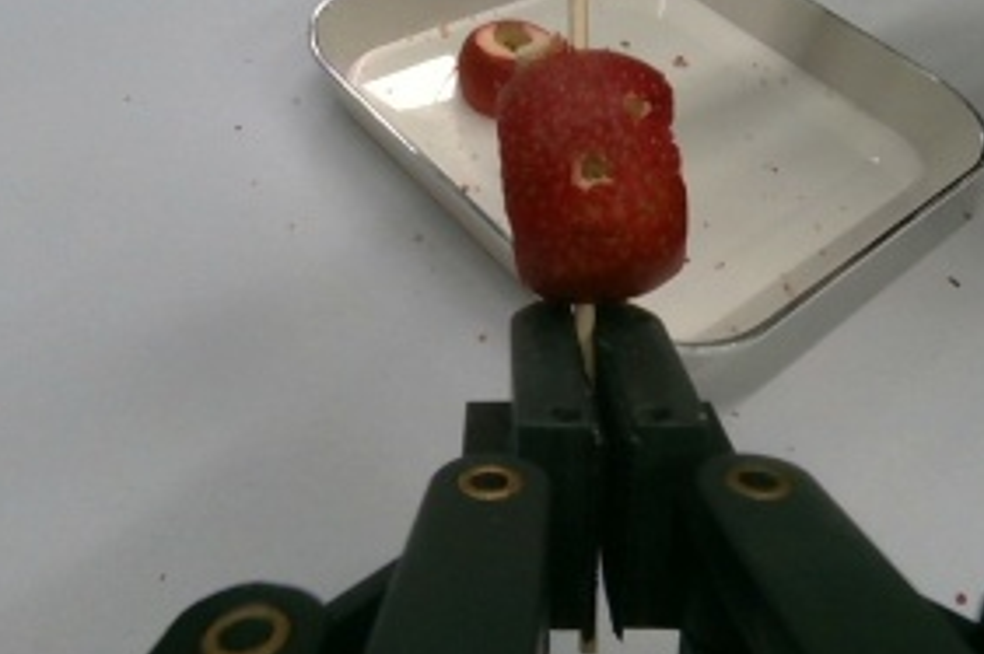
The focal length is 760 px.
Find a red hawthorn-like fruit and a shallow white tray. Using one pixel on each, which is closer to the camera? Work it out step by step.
Red hawthorn-like fruit: at (590, 155), depth ≈ 7.4 cm
Shallow white tray: at (831, 141), depth ≈ 22.4 cm
Compare the depths: 7.4 < 22.4
Answer: red hawthorn-like fruit
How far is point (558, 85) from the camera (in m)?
0.08
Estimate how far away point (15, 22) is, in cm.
22.0
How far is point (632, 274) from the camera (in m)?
0.08
